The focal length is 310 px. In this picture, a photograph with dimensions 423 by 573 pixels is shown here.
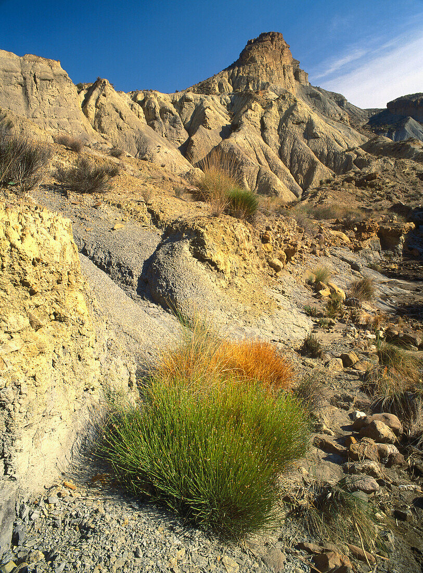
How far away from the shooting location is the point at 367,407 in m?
3.92

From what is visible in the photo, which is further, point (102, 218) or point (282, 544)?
point (102, 218)

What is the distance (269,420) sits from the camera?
8.70 ft

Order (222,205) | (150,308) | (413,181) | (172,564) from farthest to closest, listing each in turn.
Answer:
(413,181), (222,205), (150,308), (172,564)

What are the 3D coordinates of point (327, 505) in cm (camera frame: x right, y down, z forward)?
(89, 168, 241)

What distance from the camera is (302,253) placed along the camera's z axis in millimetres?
8547

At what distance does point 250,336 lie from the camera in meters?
4.96

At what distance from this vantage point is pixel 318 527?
2.27 meters

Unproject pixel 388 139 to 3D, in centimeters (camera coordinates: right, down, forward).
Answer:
(1464, -1216, 2586)

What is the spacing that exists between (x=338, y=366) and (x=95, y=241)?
4.36 metres

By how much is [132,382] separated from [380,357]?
391 centimetres

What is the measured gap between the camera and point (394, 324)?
668 cm

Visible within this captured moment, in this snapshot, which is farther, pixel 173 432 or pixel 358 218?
pixel 358 218

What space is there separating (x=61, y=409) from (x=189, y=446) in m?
1.12

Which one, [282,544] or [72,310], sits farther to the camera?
[72,310]

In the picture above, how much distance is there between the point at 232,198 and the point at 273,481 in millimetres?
5922

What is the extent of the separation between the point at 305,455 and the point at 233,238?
4144mm

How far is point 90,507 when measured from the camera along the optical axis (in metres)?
2.03

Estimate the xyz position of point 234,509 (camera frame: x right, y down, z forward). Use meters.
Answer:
(0.15, 1.46, 2.05)

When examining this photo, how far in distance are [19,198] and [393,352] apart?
6071 millimetres

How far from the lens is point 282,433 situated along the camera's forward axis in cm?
265

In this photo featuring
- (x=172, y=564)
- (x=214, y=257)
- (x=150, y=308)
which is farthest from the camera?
(x=214, y=257)

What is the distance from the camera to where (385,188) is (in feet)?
60.8
